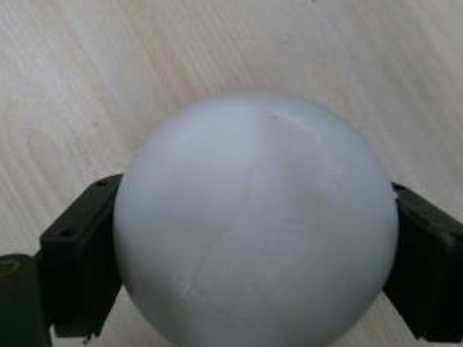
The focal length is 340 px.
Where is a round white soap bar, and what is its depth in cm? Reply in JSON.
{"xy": [255, 218], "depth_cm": 6.6}
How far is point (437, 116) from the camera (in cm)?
12.5
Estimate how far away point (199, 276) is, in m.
0.067
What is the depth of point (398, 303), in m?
0.079
